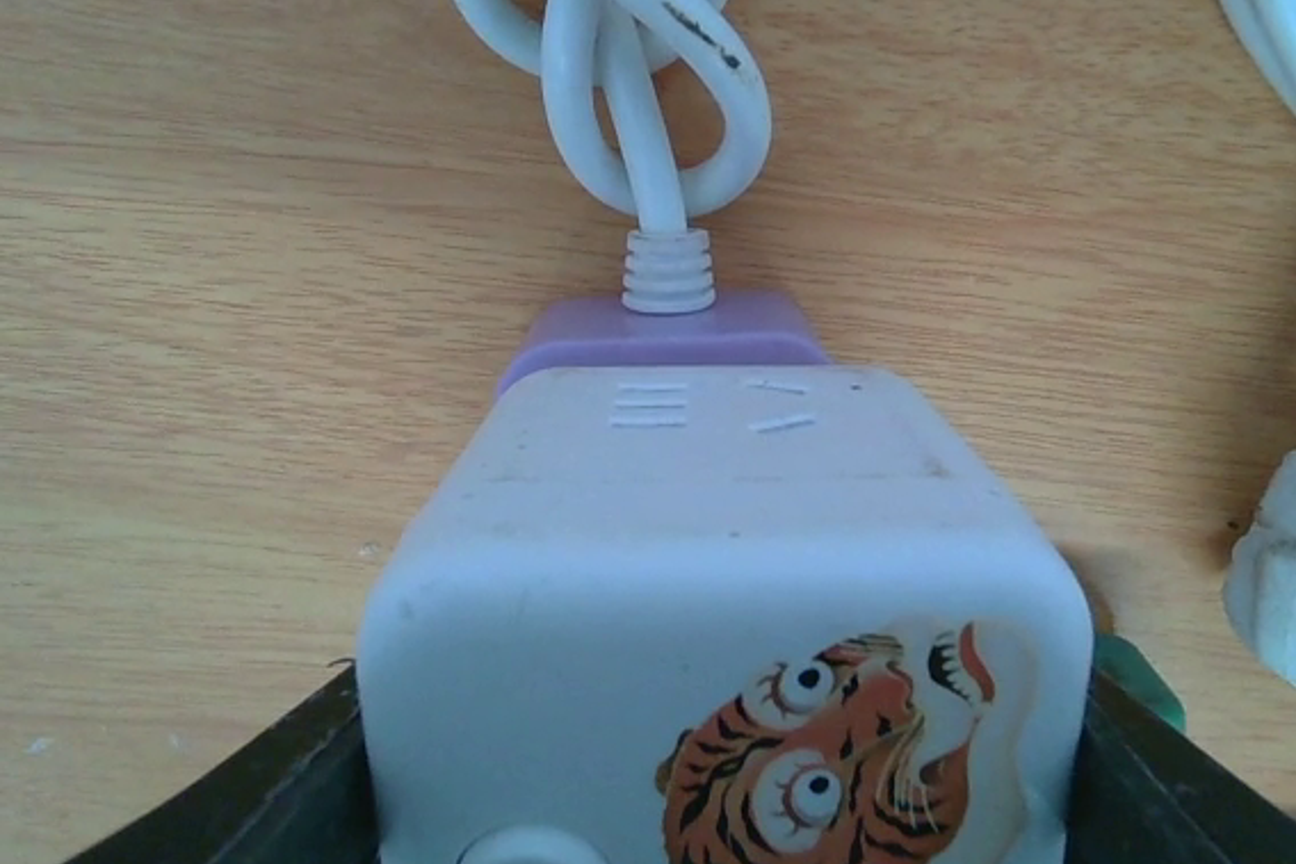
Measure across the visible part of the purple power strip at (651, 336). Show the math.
Actual size ≈ 4.2 cm
Opposite edges: (521, 349), (807, 321)
Apparent size = √((807 − 521)² + (349 − 321)²) = 287 px
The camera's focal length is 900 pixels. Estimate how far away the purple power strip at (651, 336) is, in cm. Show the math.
Depth = focal length × actual size / apparent size = 900 × 4.2 / 287 = 13.2 cm
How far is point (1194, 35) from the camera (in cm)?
14.2
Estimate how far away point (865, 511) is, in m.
0.071
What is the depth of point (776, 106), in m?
0.143
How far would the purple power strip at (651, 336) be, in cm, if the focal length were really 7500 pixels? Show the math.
Depth = focal length × actual size / apparent size = 7500 × 4.2 / 287 = 109.8 cm
